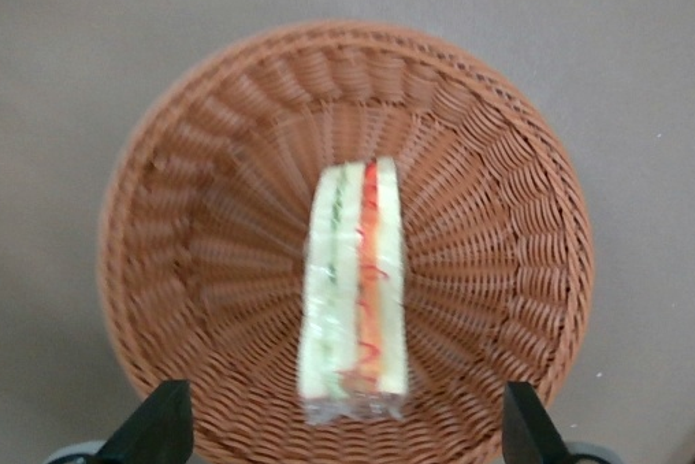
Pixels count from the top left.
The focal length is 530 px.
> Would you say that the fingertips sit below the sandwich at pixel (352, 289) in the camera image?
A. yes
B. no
A
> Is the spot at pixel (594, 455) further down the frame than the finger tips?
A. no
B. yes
B
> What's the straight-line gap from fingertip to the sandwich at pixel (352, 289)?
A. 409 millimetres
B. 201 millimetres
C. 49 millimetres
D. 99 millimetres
D
